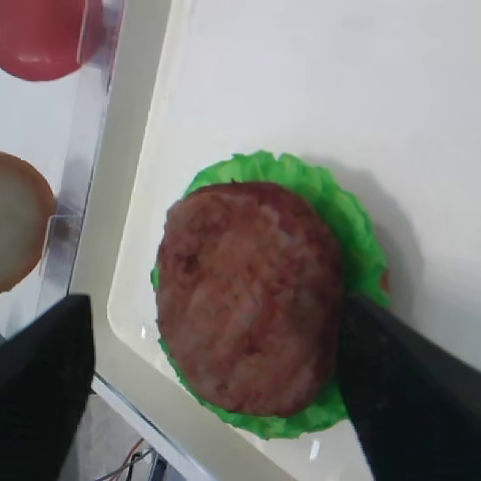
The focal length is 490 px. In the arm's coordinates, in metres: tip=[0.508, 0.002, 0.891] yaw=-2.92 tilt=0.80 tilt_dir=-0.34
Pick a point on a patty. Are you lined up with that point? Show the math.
Patty: at (248, 295)
Where the gripper would land, going straight down: (310, 304)
Error right in the image ≈ -0.019 m
Error up in the image ≈ 0.002 m
Image right, in the arm's axes = (cos(yaw), sin(yaw)) = (cos(-2.92), sin(-2.92)) = (-0.976, -0.220)
Image up, in the arm's axes = (-sin(yaw), cos(yaw)) = (0.220, -0.976)
Move = error right × image right + error up × image up = -0.019 × (-0.976, -0.220) + 0.002 × (0.220, -0.976) = (0.019, 0.002) m
New position = tip + move = (0.508, 0.002) + (0.019, 0.002) = (0.527, 0.004) m
Distance to move = √(0.019² + 0.002²) = 0.019 m
Lined up (within 0.02 m)? 0.019 < 0.02, so yes
